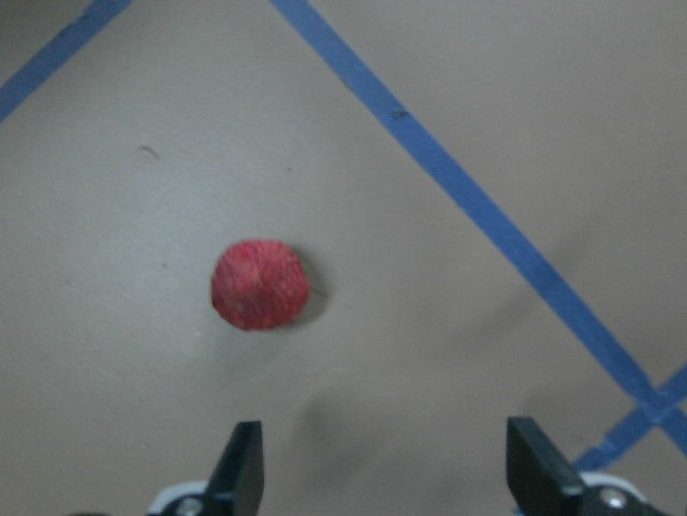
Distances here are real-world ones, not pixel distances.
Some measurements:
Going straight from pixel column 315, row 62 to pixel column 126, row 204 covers 8.3 cm.
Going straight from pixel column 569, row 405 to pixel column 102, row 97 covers 19.7 cm.
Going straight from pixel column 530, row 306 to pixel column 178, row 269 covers 12.4 cm.
